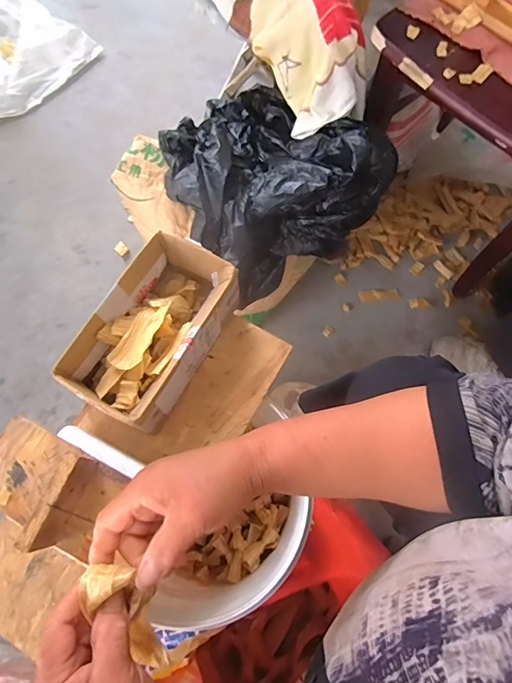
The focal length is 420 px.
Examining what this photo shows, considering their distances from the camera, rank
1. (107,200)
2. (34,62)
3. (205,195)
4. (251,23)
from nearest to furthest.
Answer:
1. (205,195)
2. (251,23)
3. (107,200)
4. (34,62)

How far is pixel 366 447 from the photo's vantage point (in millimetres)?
327

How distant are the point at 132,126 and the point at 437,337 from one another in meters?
0.977

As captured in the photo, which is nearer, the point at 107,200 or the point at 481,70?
the point at 481,70

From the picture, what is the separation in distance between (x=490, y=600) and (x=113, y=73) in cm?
149.9

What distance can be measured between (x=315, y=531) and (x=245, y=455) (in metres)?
0.375

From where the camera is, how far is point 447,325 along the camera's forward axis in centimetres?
97.6

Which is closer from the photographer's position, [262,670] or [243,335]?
[243,335]

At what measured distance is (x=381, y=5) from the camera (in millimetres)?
967

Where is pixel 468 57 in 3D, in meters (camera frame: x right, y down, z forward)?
(0.329, -0.439, 0.656)

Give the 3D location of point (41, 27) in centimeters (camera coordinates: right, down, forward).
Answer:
(-62.7, -91.6, 123.9)

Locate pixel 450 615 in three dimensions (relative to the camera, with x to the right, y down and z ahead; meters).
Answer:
(0.110, 0.156, 0.241)

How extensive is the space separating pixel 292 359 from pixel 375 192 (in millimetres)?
410

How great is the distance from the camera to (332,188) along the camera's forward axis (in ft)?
2.231

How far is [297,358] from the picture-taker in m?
0.969

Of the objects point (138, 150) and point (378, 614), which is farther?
point (138, 150)

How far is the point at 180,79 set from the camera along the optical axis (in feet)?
4.131

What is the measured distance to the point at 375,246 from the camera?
104.1 cm

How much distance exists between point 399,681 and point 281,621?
1.758ft

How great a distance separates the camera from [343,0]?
661mm

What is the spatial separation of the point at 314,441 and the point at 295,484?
3.6cm

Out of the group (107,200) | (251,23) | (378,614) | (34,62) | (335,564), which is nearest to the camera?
(378,614)

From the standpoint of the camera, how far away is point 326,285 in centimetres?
100.5
